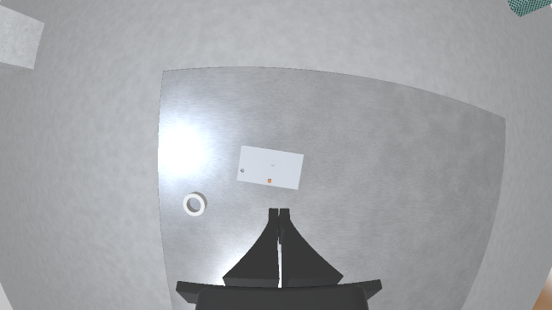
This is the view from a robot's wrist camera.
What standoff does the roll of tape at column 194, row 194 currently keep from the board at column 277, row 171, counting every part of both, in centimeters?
about 7.9 cm
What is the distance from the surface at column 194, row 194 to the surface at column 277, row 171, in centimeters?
about 17.5 cm
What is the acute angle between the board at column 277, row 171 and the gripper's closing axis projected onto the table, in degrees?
about 8 degrees
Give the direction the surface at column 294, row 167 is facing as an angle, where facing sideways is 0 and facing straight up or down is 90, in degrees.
about 90 degrees
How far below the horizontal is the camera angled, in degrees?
about 87 degrees
